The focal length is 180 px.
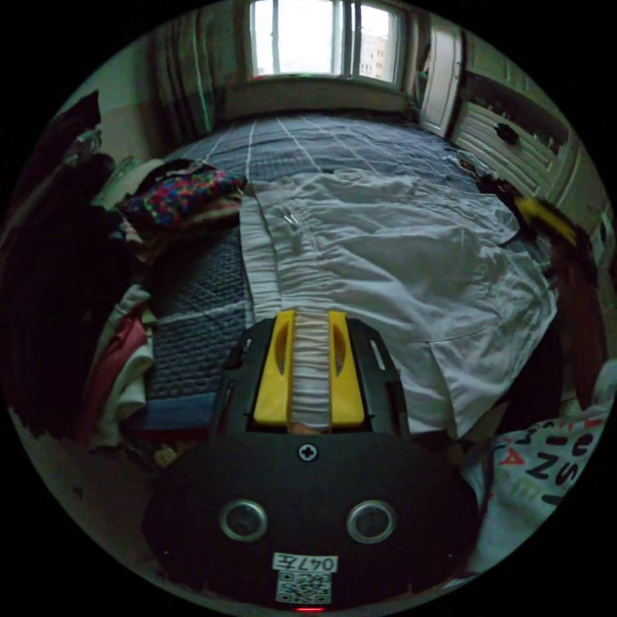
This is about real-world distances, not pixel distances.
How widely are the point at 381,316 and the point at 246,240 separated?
0.23 meters

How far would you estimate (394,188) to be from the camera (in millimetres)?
363

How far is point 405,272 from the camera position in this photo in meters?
0.23

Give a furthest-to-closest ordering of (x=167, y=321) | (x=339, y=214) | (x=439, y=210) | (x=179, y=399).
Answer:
(x=439, y=210), (x=339, y=214), (x=167, y=321), (x=179, y=399)

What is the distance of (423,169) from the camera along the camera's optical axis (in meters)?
0.53

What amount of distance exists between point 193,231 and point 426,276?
0.39 m

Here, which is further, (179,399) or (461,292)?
(461,292)

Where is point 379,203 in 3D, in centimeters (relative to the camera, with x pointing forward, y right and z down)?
(33.4, 14.9, -23.8)

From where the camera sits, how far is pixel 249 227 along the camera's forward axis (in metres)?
0.28

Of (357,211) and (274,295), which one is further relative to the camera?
(357,211)

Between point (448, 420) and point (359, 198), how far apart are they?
414 millimetres

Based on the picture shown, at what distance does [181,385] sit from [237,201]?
13.04 inches

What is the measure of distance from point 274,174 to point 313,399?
20.65 inches

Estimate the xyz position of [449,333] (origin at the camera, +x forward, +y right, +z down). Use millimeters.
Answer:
(203, 188, 27)

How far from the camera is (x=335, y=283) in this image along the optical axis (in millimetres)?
227

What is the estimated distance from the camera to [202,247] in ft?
0.92

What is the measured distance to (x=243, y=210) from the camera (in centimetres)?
29.8

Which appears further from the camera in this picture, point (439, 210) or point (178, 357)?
point (439, 210)

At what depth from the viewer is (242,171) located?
1.383 feet

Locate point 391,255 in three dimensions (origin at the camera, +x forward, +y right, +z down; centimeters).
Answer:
(23.3, 11.3, -8.2)

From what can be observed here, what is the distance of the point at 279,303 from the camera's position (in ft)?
0.72

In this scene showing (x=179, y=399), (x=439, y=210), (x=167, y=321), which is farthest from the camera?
(x=439, y=210)

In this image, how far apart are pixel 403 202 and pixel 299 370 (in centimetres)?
43.9
